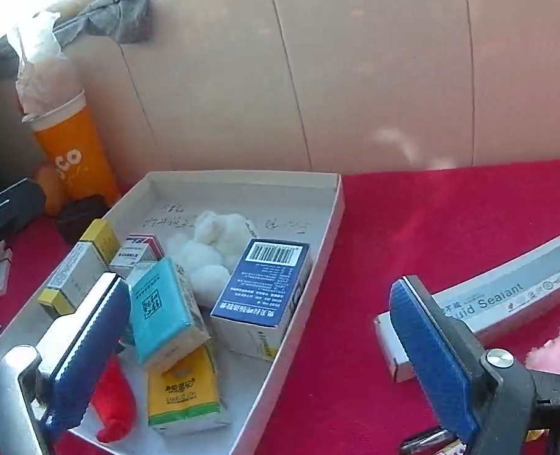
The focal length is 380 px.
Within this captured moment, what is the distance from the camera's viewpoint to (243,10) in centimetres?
34.5

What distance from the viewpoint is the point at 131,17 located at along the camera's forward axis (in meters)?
0.348

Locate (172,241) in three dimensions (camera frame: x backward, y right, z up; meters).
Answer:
(-0.392, -0.112, -0.017)

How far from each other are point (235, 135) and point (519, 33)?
0.348 meters

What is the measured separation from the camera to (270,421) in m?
0.237

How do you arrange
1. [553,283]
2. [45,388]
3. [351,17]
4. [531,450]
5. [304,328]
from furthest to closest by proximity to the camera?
[351,17] → [304,328] → [553,283] → [531,450] → [45,388]

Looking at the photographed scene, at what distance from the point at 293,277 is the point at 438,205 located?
7.43 inches

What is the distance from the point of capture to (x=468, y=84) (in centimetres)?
34.8

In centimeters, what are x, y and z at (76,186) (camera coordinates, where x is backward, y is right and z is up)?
(-43.6, -26.0, 4.7)

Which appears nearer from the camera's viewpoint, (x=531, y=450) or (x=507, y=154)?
(x=531, y=450)

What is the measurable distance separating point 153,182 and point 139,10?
0.215m

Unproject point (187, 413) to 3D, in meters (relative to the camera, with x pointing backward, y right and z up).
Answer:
(-0.221, -0.058, -0.122)

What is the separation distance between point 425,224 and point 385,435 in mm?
206

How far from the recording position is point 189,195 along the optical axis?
45.6 centimetres

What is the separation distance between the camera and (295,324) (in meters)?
0.261

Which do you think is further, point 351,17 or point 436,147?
point 436,147

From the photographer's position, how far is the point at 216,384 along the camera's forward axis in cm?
23.7

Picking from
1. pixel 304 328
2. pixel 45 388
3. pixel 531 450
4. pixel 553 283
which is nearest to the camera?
pixel 45 388

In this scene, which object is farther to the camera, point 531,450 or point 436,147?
point 436,147

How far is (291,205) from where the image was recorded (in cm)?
41.0

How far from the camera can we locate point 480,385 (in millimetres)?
70

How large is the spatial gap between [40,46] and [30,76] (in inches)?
1.41

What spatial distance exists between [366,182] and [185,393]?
297 millimetres
